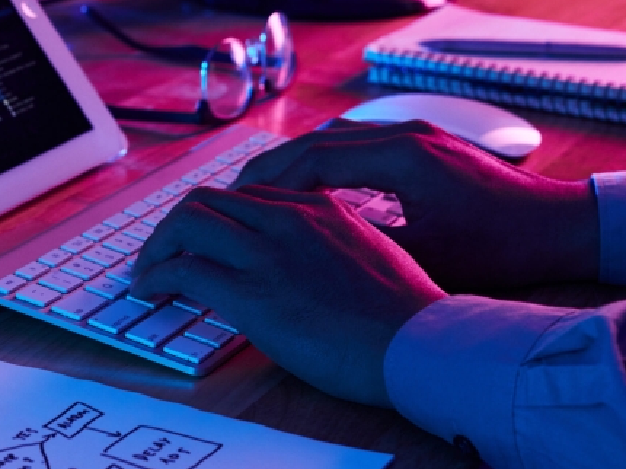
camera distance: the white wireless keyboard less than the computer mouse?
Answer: Yes
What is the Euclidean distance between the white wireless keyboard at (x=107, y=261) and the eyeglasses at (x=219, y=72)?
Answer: 249 mm
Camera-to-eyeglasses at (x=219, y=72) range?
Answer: 1113 mm
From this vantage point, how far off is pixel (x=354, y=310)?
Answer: 834 mm
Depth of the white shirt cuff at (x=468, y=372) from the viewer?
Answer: 804 mm
